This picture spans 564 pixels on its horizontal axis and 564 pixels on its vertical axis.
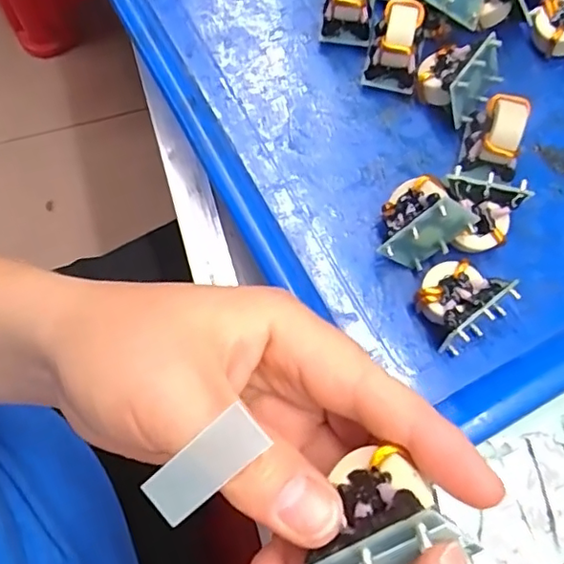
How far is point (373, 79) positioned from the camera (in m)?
0.289

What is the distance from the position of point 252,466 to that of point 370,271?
14.5 centimetres

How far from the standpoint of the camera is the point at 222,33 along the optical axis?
0.306 m

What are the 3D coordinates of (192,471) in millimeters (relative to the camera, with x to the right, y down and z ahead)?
(-23, 48, 144)

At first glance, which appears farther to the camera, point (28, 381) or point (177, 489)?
point (28, 381)

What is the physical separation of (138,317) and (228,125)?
156 millimetres

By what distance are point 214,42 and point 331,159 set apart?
0.305 ft

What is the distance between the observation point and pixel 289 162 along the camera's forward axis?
28.4 cm

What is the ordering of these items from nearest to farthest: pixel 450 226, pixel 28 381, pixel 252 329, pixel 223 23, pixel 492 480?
1. pixel 492 480
2. pixel 252 329
3. pixel 28 381
4. pixel 450 226
5. pixel 223 23

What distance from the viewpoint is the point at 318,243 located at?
0.272 metres

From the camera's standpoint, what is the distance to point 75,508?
301 millimetres

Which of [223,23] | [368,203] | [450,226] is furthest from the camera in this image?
[223,23]

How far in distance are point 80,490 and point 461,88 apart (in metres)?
0.284

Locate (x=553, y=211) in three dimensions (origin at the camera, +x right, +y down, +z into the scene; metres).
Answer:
(0.132, -0.034, 0.276)

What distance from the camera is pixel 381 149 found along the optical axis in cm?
28.5

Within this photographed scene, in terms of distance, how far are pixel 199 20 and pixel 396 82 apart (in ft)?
0.370

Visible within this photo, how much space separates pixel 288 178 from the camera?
0.925 ft

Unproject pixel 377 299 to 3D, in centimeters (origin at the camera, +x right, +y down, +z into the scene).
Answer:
(4.4, 0.8, 26.3)

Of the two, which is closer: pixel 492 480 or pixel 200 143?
pixel 492 480

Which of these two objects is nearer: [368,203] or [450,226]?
[450,226]

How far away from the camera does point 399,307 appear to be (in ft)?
0.859

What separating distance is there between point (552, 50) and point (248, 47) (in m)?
0.156

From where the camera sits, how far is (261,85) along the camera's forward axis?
0.973 feet
